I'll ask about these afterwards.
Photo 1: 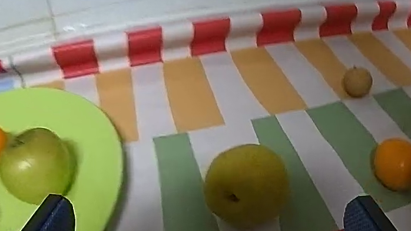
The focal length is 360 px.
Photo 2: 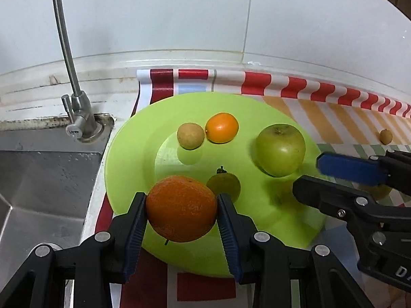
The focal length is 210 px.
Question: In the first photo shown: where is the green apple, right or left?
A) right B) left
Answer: B

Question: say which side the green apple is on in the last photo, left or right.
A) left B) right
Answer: B

